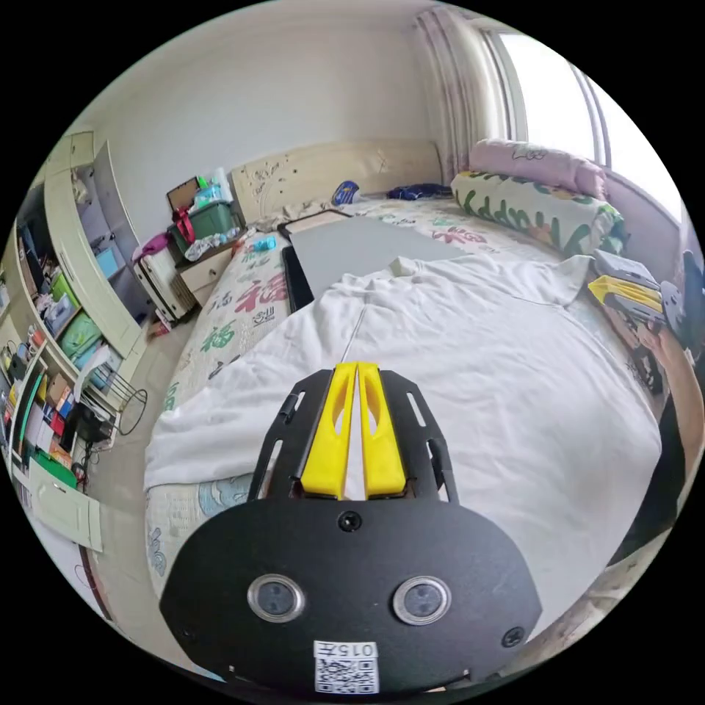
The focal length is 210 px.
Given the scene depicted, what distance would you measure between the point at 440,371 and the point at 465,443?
132mm

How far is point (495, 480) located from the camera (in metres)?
0.218

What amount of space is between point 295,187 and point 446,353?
8.580 feet

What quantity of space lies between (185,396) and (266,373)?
26.9cm

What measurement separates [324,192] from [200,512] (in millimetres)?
2832

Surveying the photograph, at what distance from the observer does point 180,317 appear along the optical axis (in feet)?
6.566

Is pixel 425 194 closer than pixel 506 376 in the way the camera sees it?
No

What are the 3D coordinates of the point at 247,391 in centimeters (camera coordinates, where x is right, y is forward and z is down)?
(-23.3, 40.4, 7.1)

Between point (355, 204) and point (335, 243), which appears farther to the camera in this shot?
point (355, 204)

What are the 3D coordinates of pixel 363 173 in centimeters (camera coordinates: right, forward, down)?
(8.3, 191.3, -226.7)

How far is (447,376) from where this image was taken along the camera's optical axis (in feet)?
1.111

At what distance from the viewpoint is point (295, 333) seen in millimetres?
491

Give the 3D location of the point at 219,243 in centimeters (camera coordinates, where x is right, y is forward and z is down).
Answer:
(-138.2, 160.7, -116.1)

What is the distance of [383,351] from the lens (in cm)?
40.0

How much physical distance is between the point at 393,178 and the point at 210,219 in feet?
7.365

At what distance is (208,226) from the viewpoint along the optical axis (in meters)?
1.573

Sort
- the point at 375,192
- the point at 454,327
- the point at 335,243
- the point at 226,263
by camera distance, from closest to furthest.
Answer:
the point at 454,327, the point at 335,243, the point at 226,263, the point at 375,192

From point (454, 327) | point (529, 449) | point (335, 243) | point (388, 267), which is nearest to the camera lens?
point (529, 449)

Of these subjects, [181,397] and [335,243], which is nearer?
[181,397]

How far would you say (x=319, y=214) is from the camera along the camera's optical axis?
1.681 m

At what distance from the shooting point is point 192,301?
2.017 m

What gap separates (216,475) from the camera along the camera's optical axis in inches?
11.56

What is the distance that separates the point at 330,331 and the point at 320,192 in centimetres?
244.2
